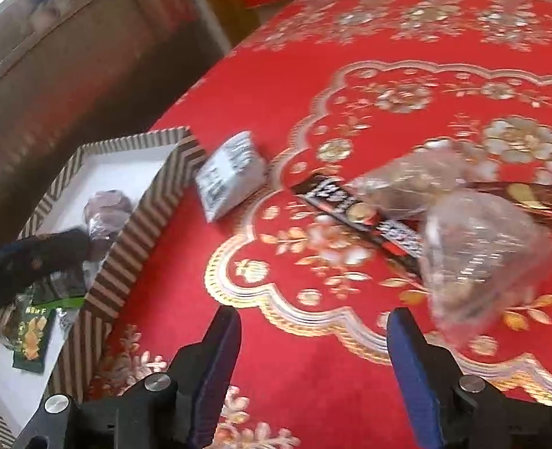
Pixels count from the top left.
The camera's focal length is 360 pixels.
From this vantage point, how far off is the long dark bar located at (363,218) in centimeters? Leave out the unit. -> 20.6
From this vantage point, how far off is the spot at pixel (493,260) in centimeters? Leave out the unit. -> 13.5
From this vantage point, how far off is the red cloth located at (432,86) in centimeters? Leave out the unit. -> 27.5
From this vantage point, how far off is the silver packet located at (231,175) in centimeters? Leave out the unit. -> 26.4
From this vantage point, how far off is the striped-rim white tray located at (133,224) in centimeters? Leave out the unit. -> 26.1
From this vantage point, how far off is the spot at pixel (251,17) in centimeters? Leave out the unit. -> 71.2
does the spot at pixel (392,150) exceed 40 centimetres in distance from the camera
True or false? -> False
